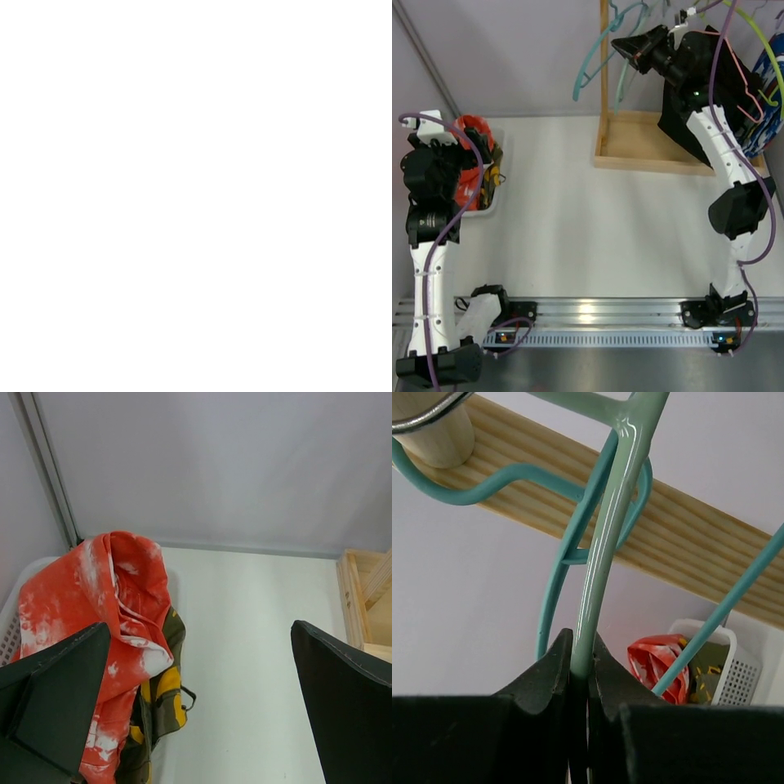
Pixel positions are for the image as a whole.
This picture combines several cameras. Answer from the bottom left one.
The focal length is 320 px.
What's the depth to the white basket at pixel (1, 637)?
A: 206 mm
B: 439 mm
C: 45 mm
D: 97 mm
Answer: B
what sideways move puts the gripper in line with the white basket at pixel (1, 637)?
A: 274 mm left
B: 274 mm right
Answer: A
